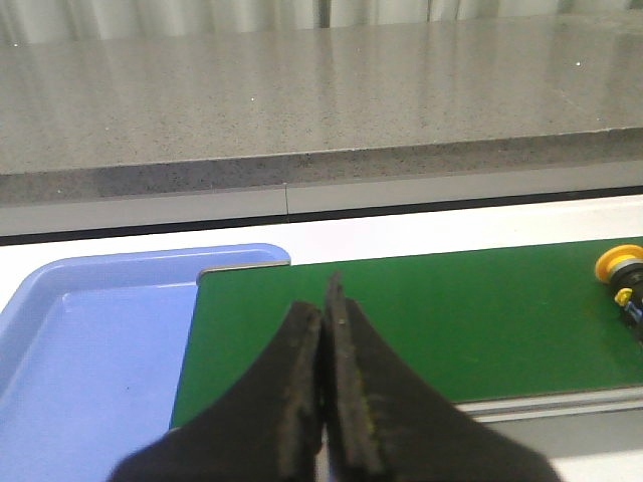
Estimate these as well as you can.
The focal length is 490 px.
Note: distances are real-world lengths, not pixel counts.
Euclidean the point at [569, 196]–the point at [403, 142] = 22.9 cm
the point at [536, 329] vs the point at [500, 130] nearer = the point at [536, 329]
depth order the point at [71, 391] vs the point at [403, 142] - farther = the point at [403, 142]
